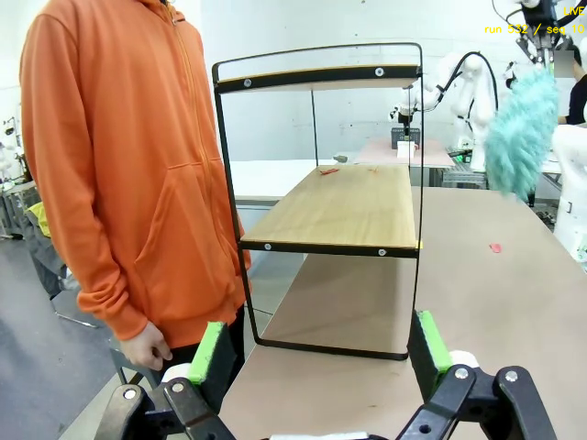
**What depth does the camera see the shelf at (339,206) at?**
~0.455 metres

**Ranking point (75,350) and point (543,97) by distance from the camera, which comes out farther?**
Point (75,350)

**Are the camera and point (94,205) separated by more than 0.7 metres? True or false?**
False

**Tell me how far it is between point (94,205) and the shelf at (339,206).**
~0.407 metres

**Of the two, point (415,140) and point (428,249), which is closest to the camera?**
Point (428,249)

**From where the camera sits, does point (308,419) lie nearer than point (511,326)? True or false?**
True

